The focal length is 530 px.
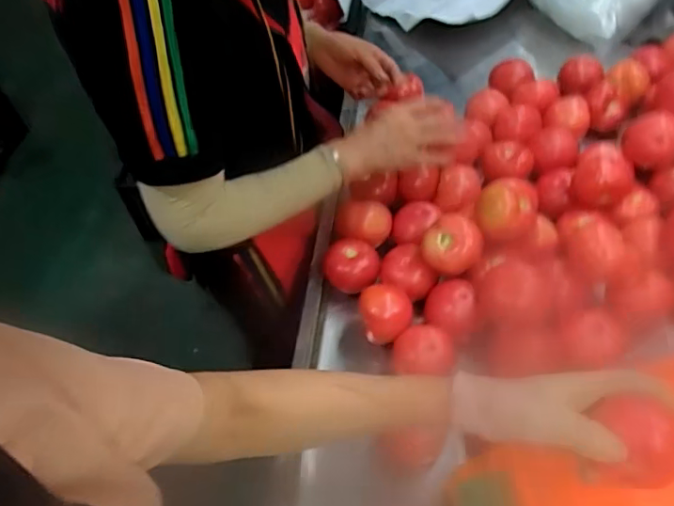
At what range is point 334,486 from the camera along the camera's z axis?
574 millimetres

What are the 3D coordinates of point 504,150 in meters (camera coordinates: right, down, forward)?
(0.240, -0.146, 0.762)

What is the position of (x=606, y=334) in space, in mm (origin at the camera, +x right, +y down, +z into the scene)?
(305, 92, 598)

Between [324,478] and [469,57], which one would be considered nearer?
[324,478]

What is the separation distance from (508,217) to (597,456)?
33.2 cm

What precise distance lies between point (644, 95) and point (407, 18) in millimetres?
474

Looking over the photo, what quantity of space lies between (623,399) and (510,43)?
33.48 inches

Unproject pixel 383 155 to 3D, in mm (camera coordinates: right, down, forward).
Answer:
(58, -123, 673)

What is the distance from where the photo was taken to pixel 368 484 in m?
0.568

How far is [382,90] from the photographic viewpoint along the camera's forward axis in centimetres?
79.3

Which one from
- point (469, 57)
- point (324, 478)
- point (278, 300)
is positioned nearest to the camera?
point (324, 478)

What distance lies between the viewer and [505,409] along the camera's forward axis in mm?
400

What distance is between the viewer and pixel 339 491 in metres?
0.570

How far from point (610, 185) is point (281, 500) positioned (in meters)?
0.549

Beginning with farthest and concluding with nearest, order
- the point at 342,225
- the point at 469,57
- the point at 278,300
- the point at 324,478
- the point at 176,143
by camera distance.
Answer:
1. the point at 469,57
2. the point at 278,300
3. the point at 342,225
4. the point at 324,478
5. the point at 176,143

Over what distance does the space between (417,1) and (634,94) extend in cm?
51.3

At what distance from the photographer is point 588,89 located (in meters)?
0.853

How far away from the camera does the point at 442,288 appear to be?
646 mm

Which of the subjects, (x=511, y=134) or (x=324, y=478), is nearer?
(x=324, y=478)

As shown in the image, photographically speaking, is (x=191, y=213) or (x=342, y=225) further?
(x=342, y=225)

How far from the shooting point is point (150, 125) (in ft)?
1.598

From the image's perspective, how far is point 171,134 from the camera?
49.4 cm

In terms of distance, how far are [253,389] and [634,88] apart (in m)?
0.797
